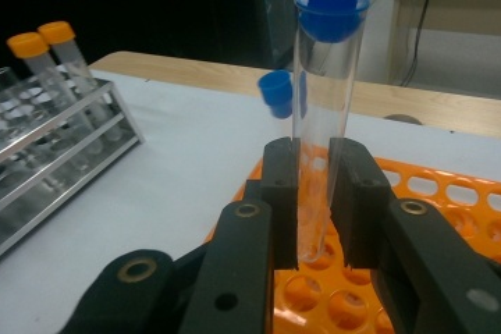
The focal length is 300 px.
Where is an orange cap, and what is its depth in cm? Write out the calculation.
Position in the image: (27, 45)
Edge pixels: (24, 34), (31, 57)
Span in pixels = √((31 − 24)² + (57 − 34)²) = 24 px
Actual span ≈ 1.7 cm
Distance from the camera = focal length × actual span / span in pixels = 300 × 1.7 / 24 = 21.2 cm
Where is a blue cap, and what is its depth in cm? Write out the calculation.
Position in the image: (274, 86)
Edge pixels: (274, 71), (274, 116)
Span in pixels = 116 − 71 = 45 px
Actual span ≈ 2.1 cm
Distance from the camera = focal length × actual span / span in pixels = 300 × 2.1 / 45 = 14.0 cm
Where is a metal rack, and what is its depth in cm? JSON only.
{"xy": [13, 227], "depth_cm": 23.8}
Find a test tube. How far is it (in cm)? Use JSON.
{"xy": [56, 31], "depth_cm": 23.6}
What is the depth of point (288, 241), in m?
0.081
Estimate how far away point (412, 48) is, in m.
1.405
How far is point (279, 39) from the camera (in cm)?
161.1
